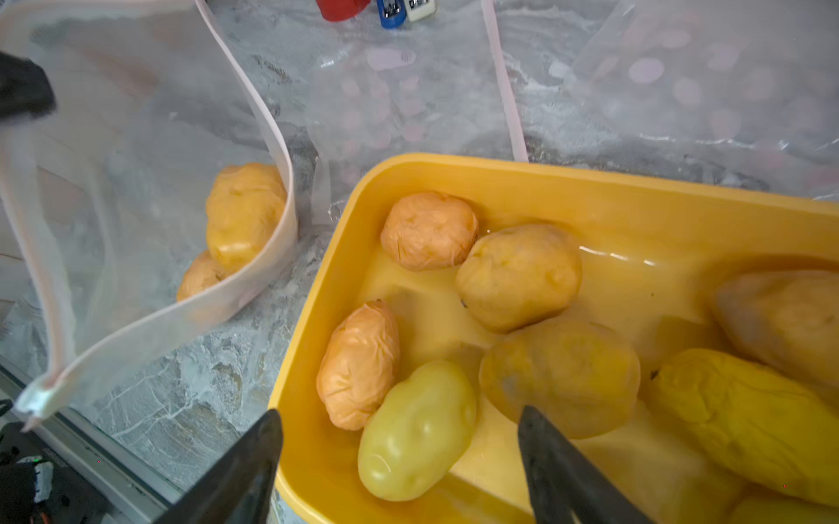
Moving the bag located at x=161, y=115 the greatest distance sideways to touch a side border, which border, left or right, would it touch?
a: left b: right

b

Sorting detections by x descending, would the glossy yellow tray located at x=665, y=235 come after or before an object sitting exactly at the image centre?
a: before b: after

a

